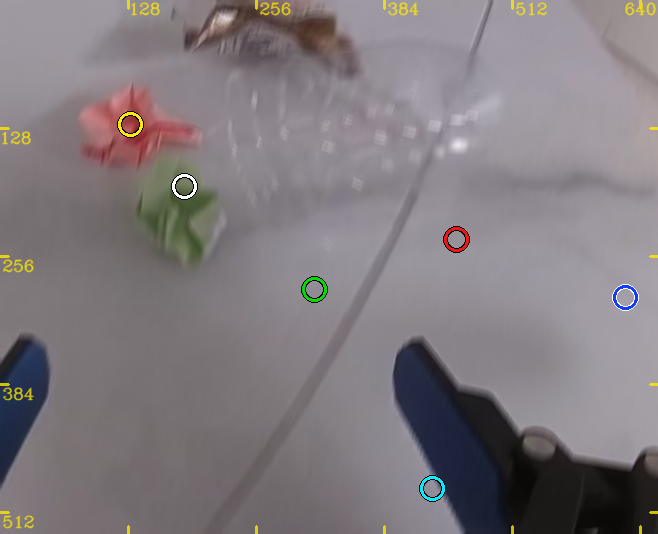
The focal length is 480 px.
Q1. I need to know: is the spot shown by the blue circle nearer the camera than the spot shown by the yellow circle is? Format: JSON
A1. {"answer": false}

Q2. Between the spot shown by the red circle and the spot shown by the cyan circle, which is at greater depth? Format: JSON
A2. {"answer": "spot shown by the red circle"}

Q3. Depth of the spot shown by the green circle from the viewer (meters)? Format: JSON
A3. {"answer_m": 0.207}

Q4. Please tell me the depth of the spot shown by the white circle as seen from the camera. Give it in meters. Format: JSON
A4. {"answer_m": 0.187}

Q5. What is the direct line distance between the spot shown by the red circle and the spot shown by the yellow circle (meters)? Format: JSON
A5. {"answer_m": 0.167}

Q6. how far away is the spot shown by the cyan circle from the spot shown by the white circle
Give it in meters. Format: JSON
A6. {"answer_m": 0.164}

